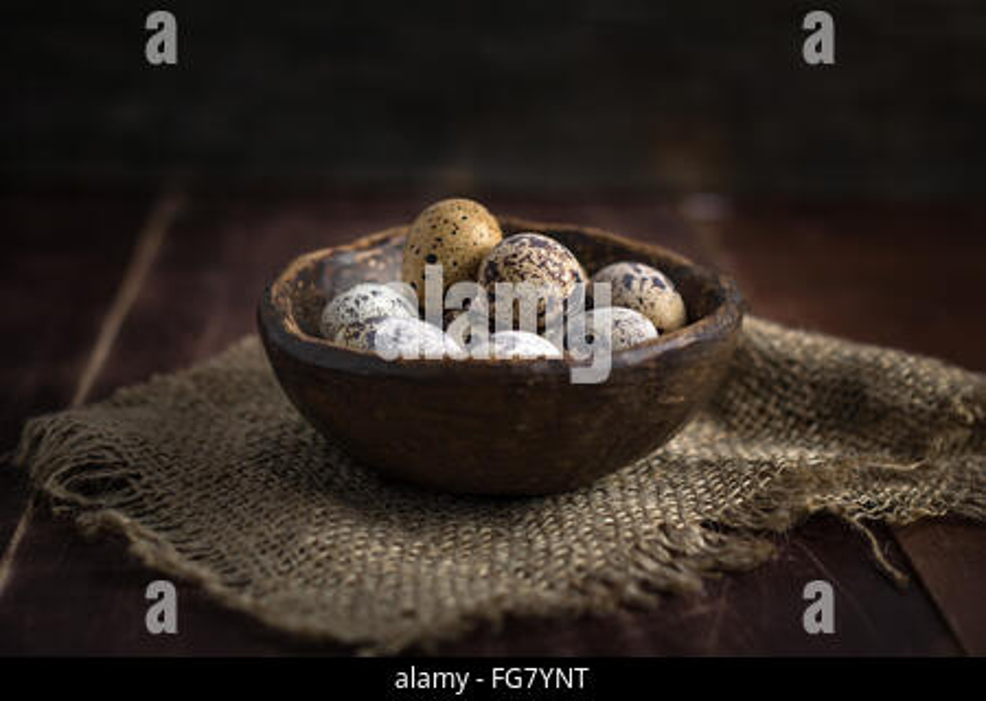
Q: Need the brown bowl at pixel (496, 395)'s length.
A: Roughly 0.110 m at its longest.
Q: In the real world, how long is the pile of eggs at pixel (491, 266)?
A: 0.094 m end to end.
